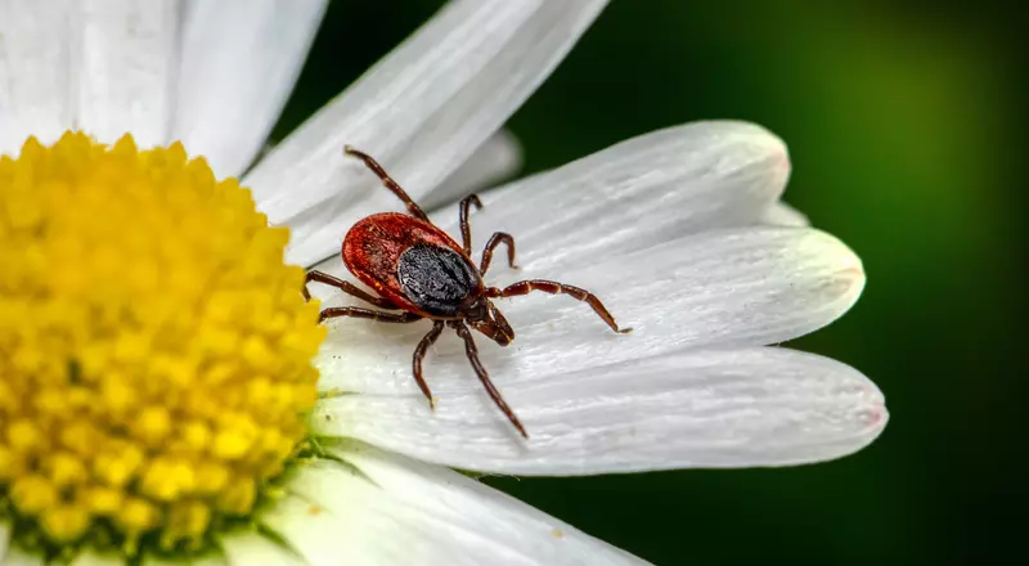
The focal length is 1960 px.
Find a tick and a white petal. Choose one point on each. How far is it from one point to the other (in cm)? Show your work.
Tick: pixel (435, 282), depth ≈ 4.0 cm
White petal: pixel (634, 418), depth ≈ 3.6 cm
Difference in the image plane ≈ 0.5 cm
Depth difference = 4.0 - 3.6 = 0.4 cm
Distance = √(difference in the image plane² + depth difference²) = √(0.5² + 0.4²) = 0.6 cm
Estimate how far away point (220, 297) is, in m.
0.035
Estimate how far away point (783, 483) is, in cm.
4.7
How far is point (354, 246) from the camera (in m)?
0.039
